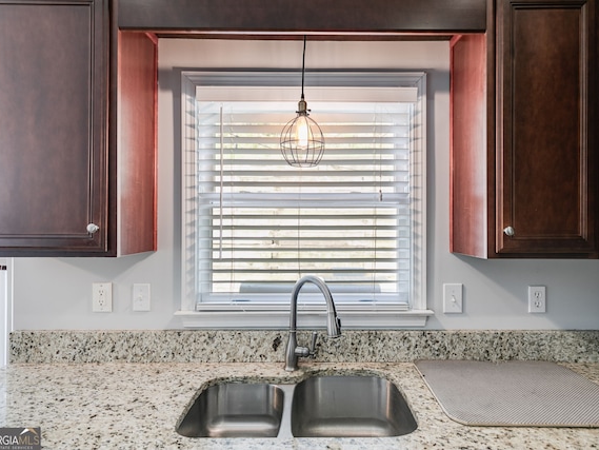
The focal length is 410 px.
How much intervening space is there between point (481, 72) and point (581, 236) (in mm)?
632

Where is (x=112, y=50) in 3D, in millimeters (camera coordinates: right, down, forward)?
(-604, -564, 1330)

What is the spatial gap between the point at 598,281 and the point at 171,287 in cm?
172

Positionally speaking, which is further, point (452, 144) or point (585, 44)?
point (452, 144)

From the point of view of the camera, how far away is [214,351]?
1.60m

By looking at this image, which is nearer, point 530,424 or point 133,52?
point 530,424

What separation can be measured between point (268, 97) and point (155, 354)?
111 centimetres

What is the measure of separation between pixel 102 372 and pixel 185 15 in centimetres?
127

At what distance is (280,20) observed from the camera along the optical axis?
1322 mm

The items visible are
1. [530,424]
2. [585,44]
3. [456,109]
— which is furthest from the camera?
[456,109]

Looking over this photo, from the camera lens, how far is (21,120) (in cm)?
131

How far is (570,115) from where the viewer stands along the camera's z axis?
1292 mm

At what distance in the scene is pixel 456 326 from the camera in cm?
162

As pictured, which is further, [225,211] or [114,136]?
[225,211]

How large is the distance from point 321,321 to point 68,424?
88cm

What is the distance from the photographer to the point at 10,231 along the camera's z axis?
1322 mm

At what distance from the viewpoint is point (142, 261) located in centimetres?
164

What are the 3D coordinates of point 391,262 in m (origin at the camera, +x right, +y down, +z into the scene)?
(0.38, 0.16, 1.69)

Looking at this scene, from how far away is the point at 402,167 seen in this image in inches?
65.7

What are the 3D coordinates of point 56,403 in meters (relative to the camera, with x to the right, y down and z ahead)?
(-0.73, 0.54, 1.24)

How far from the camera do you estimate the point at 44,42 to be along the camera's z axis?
4.31 ft

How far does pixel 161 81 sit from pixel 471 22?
117cm

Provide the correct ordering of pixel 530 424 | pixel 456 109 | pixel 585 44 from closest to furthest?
pixel 530 424 → pixel 585 44 → pixel 456 109
